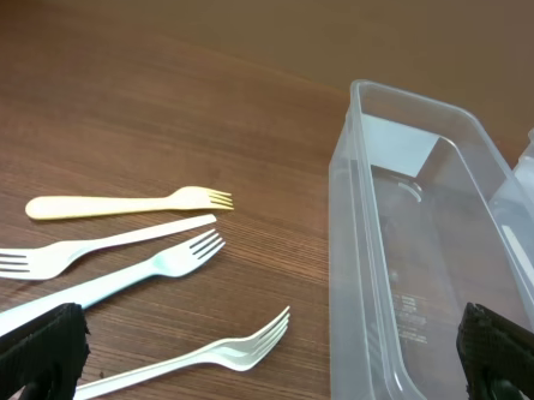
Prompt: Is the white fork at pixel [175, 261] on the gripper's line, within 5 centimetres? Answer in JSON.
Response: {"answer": false}

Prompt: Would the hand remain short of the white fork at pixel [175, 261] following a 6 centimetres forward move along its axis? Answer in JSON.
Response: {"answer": true}

